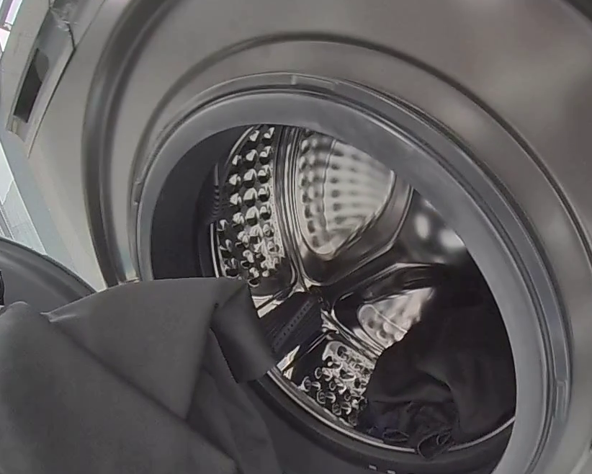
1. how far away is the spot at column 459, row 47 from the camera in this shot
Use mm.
122
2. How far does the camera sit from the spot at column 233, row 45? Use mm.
182
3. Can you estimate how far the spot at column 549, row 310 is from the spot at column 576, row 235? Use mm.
31
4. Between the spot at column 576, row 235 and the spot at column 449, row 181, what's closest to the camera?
spot at column 576, row 235
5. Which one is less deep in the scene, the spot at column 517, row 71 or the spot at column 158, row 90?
spot at column 517, row 71
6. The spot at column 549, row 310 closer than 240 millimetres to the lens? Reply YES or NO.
YES
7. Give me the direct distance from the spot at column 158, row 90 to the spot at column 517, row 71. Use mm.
194
